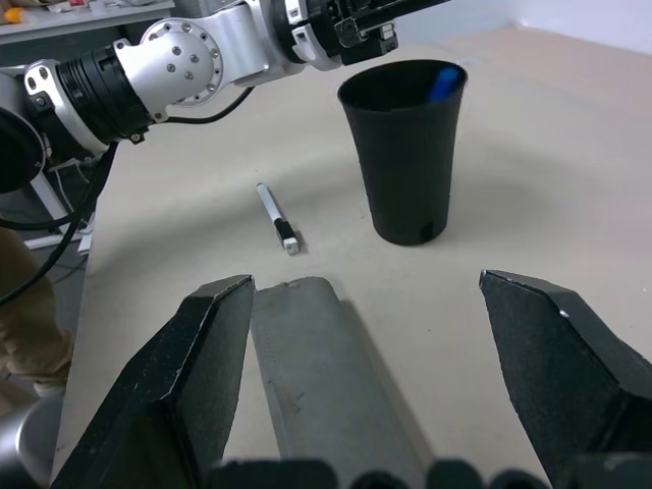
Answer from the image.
which farther point (110, 204) vs point (153, 292): point (110, 204)
viewer distance to point (242, 344): 10 cm
closer: point (294, 271) or point (277, 312): point (277, 312)
point (54, 126) observed depth: 25 cm
point (111, 86) distance from viewpoint: 25 cm
